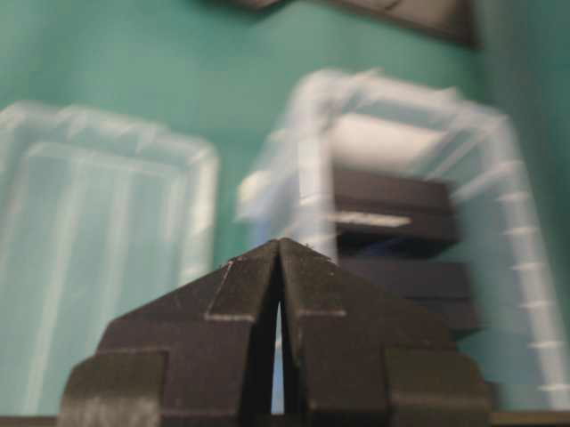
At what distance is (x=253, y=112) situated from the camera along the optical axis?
531mm

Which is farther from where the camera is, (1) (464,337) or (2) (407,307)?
(1) (464,337)

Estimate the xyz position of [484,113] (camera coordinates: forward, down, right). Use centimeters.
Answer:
(45.0, -8.4, 15.8)

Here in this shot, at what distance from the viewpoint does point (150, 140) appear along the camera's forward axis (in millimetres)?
465

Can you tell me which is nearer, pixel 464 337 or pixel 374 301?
pixel 374 301

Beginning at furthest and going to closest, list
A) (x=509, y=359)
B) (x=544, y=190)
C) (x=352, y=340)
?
(x=544, y=190) > (x=509, y=359) > (x=352, y=340)

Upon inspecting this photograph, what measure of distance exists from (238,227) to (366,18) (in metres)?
0.325

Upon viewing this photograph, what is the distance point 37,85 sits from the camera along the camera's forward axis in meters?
0.467

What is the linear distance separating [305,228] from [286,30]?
30.5cm

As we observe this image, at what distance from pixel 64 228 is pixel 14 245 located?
35 millimetres

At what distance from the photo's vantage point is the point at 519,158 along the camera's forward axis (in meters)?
0.638

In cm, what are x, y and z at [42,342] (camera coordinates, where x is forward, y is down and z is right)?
(37.5, 7.9, -15.5)

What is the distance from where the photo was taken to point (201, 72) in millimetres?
531

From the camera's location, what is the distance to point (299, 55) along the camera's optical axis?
58.5cm

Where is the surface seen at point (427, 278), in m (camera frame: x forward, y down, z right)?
(0.420, 0.042, 0.106)

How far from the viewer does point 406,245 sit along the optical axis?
45.2cm

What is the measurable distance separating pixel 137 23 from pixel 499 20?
1.437 ft

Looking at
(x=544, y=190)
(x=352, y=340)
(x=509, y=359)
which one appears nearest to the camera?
(x=352, y=340)

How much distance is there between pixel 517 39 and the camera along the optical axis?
0.675 metres

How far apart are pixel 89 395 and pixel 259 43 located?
21.30 inches

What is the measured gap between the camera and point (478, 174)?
1.547 ft

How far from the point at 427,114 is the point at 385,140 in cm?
3.9
